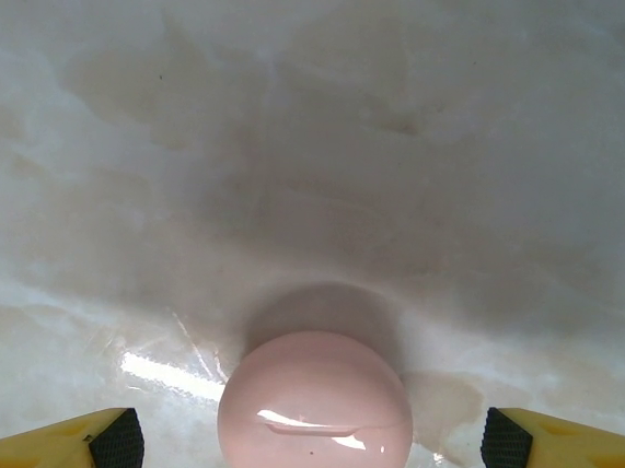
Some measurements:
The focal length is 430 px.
Straight-line range from the fingertips to the round pale pink charging case at (314,424): 0.5 centimeters.
